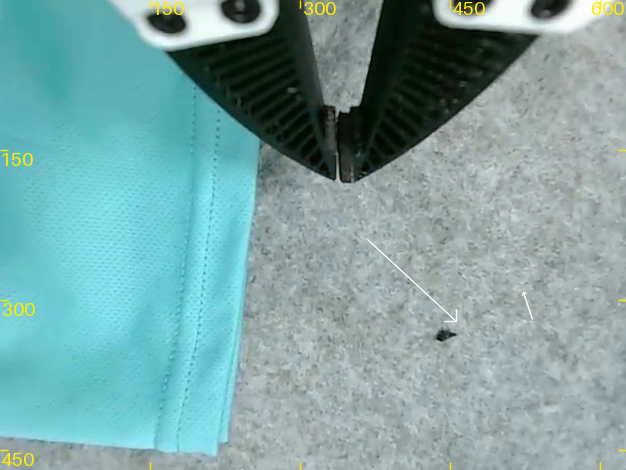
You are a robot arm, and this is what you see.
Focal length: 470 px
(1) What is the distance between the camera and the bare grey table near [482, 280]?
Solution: The bare grey table near [482, 280] is at a depth of 16.0 cm.
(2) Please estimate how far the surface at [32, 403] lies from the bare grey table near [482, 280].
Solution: The surface at [32, 403] and the bare grey table near [482, 280] sit about 15.0 cm from each other.
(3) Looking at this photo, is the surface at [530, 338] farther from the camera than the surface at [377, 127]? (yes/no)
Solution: Yes.
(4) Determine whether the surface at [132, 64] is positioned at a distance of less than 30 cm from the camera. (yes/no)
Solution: Yes.
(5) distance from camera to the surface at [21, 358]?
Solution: The surface at [21, 358] sits 14.4 cm from the camera.
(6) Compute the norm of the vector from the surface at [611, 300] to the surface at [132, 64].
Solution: Going straight from the surface at [611, 300] to the surface at [132, 64] covers 17.7 cm.
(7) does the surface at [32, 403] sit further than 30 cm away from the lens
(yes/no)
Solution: No.
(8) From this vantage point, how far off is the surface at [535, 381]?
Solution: By my estimate, the surface at [535, 381] is 16.6 cm from the camera.
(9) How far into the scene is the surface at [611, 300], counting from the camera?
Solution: The depth of the surface at [611, 300] is 16.7 cm.
